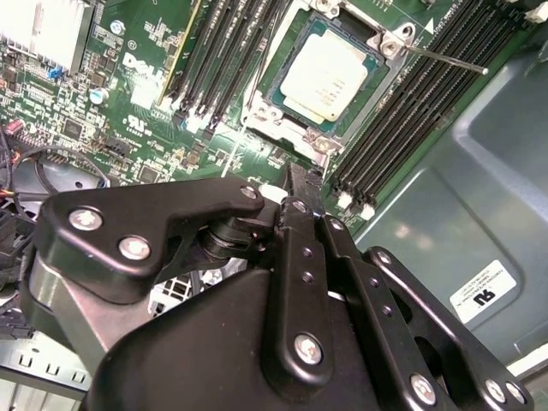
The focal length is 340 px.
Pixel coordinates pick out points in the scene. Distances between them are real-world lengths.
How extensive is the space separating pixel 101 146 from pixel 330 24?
0.172 meters

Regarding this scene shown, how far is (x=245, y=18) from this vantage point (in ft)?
0.631

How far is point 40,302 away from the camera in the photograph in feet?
0.235

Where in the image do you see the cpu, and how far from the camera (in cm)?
(326, 75), 20.2 cm

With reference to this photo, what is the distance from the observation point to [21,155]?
0.762ft

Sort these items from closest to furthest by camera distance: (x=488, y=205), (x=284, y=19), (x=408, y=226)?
(x=488, y=205) → (x=284, y=19) → (x=408, y=226)

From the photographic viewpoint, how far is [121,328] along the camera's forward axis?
0.064m

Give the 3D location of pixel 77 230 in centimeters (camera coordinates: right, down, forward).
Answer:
(-3.8, 0.5, 6.6)

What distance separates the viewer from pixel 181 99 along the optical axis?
0.688ft

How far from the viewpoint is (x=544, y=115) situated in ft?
0.559

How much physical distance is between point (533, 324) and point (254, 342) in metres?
0.122

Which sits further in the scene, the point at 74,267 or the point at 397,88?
the point at 397,88

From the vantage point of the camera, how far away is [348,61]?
0.198m

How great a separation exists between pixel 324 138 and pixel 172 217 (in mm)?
161

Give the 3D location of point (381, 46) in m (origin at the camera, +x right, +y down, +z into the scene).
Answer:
(0.063, -0.091, 0.195)

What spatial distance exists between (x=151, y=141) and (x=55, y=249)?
0.185m

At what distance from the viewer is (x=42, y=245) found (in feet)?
0.219

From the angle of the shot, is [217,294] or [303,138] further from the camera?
[303,138]
